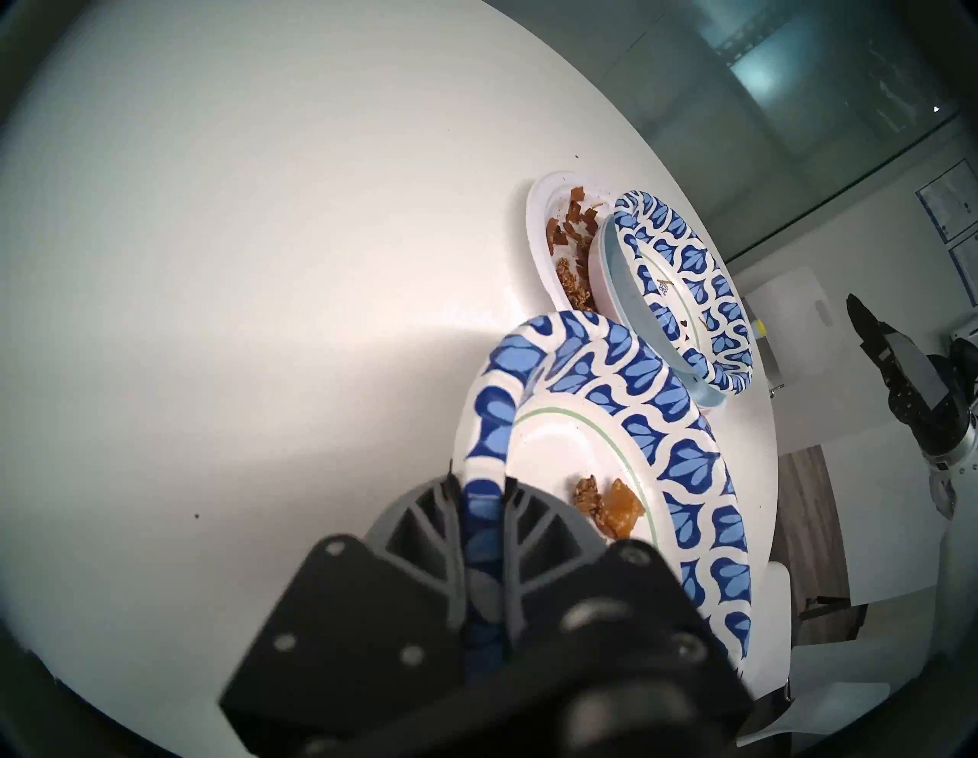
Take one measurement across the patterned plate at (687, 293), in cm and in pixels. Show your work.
Actual size ≈ 17.4 cm
Opposite edges: (631, 191), (743, 389)
Size in the image = sqrt((743 - 631)^2 + (389 - 191)^2) = 227 px
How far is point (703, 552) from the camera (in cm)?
18.4
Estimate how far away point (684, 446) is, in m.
0.195
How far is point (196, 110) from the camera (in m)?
0.159
